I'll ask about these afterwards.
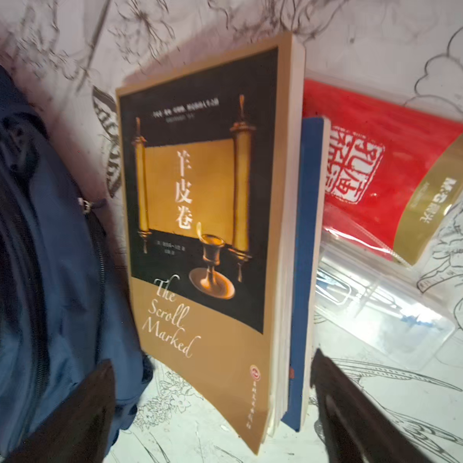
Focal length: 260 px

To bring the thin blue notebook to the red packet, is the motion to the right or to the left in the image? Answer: Right.
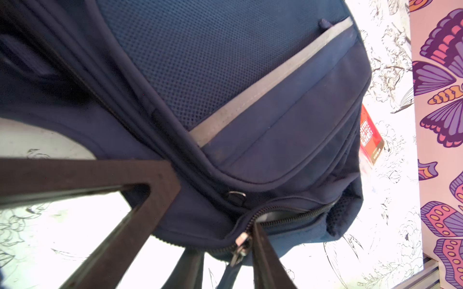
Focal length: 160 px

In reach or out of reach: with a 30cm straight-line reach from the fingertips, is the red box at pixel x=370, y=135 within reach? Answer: No.
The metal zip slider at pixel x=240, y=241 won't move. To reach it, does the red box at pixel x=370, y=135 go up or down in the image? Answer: Down.
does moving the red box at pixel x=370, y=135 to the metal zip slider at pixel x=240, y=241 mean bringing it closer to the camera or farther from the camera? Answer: Closer.
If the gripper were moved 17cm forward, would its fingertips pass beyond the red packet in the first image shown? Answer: Yes.
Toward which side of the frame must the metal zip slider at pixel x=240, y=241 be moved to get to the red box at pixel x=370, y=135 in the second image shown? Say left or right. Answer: Right.
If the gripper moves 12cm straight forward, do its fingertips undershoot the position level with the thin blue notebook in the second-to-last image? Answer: No.
